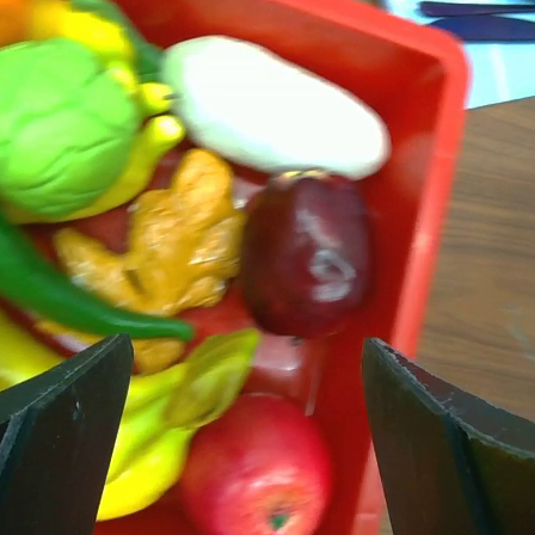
Physically, the white vegetable @ (x=247, y=104) is about 123 millimeters in length.
The estimated depth of the red tray @ (x=407, y=68) from the camera is 235 millimeters.
Straight-line distance, the white vegetable @ (x=247, y=104) to the red tray @ (x=407, y=68): 84 millimeters.
To fit around the white vegetable @ (x=247, y=104), the fingers should spread 56 millimeters.
The dark red apple @ (x=256, y=480) sits 211 millimeters from the camera.
